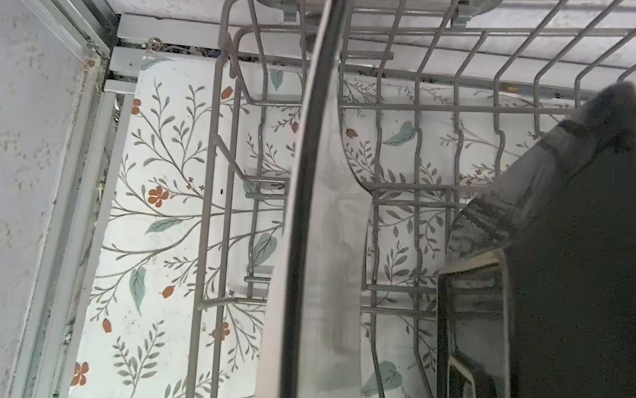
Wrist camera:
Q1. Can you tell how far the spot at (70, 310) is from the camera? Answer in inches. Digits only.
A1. 12.1

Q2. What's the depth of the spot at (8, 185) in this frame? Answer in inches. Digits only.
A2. 12.0

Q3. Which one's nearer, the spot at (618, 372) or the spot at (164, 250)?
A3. spot at (618, 372)

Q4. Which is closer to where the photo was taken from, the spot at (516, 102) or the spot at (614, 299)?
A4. spot at (614, 299)

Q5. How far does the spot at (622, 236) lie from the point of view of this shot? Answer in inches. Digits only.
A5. 3.7

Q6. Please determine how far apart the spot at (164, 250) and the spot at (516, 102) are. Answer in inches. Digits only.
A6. 11.3

